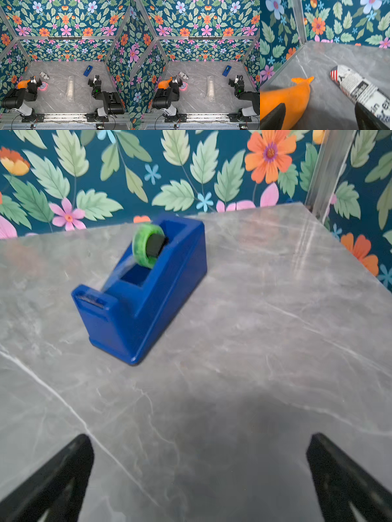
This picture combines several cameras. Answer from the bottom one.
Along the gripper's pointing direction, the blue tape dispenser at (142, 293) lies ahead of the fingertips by 13cm.
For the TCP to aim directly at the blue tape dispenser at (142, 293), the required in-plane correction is 5cm to the left and 2cm up.
